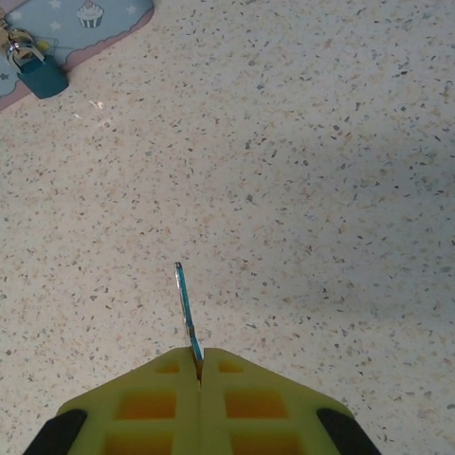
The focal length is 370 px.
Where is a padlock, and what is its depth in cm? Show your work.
Position in the image: (40, 73)
Endpoints: (22, 81), (47, 56)
Span in pixels = √((47 − 22)² + (81 − 56)²) = 35 px
Physical span ≈ 2.4 cm
Distance from the camera = focal length × physical span ÷ span in pixels = 370 × 2.4 ÷ 35 = 25.4 cm
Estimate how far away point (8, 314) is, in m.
0.24
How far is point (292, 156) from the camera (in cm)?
20.2
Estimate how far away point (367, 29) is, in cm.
20.3
